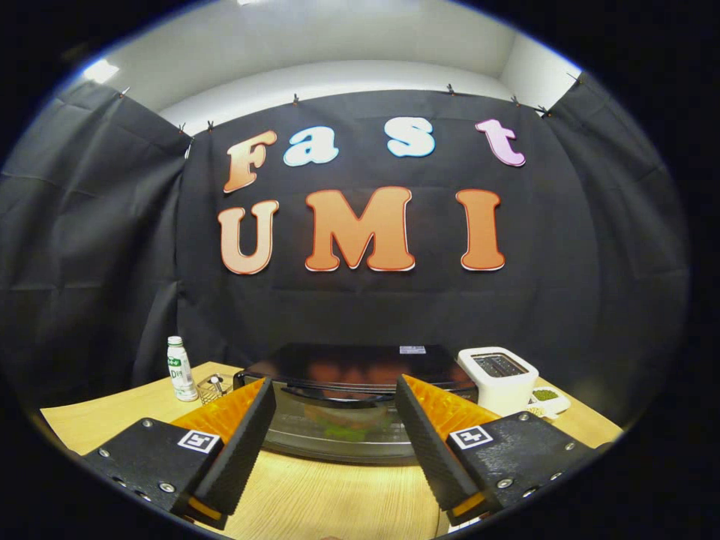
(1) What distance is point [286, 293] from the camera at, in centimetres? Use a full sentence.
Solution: Relative to the camera, point [286, 293] sits at a depth of 75.7 centimetres.
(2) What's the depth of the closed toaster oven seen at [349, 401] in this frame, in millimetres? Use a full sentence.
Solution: The range from the camera to the closed toaster oven seen at [349, 401] is 222 millimetres.
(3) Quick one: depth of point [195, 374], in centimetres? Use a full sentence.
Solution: Relative to the camera, point [195, 374] sits at a depth of 51.9 centimetres.
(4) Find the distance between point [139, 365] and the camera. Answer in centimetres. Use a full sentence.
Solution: The range from the camera to point [139, 365] is 59.2 centimetres.
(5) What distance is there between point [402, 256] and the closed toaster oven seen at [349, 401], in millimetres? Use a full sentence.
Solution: A straight line from point [402, 256] to the closed toaster oven seen at [349, 401] would be 549 millimetres long.
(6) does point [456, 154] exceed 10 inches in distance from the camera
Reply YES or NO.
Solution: YES
